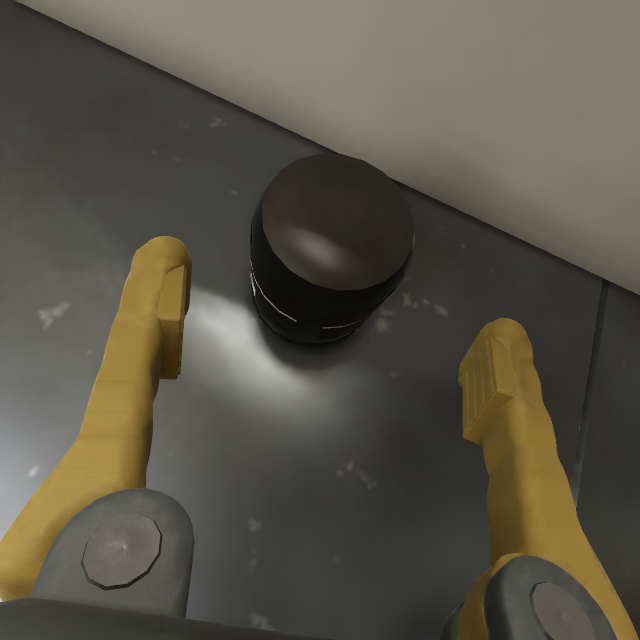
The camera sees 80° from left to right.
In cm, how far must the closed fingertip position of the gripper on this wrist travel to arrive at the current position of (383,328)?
11.2

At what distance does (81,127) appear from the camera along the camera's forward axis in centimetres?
24.8

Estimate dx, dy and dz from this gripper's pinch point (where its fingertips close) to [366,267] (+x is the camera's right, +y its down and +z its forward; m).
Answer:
(0.014, -0.019, 0.020)

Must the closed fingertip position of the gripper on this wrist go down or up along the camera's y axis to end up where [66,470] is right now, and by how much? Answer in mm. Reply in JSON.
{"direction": "down", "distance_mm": 26}

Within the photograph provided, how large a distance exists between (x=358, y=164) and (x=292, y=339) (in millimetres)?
102

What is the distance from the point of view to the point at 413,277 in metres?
0.26

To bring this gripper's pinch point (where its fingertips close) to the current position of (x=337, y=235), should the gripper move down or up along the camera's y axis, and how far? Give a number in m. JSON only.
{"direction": "up", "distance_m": 0.032}

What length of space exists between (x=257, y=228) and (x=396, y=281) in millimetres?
65

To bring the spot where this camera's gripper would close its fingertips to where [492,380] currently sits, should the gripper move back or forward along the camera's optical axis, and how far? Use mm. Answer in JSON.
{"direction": "back", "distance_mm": 27}

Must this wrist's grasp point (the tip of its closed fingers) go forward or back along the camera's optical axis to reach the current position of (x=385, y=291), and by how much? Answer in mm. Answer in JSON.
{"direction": "forward", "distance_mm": 29}

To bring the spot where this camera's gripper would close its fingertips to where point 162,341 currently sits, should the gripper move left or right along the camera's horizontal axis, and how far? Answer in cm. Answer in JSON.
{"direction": "left", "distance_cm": 4.5}

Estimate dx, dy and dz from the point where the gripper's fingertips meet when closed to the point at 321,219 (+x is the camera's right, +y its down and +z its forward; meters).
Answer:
(-0.005, -0.039, 0.023)

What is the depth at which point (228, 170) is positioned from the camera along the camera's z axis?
257 millimetres

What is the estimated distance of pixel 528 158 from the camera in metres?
0.22

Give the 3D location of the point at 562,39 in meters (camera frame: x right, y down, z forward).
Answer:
(0.106, -0.123, 0.165)

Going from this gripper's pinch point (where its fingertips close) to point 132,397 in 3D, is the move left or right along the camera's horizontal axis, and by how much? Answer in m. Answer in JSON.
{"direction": "left", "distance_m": 0.042}

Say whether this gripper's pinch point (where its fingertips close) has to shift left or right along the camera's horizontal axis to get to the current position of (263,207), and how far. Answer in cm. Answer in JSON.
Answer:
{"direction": "left", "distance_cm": 2.9}

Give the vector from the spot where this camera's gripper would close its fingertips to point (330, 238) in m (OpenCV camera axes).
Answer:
(-0.001, -0.031, 0.021)

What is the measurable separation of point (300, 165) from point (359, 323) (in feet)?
0.28

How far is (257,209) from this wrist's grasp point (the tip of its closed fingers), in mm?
62
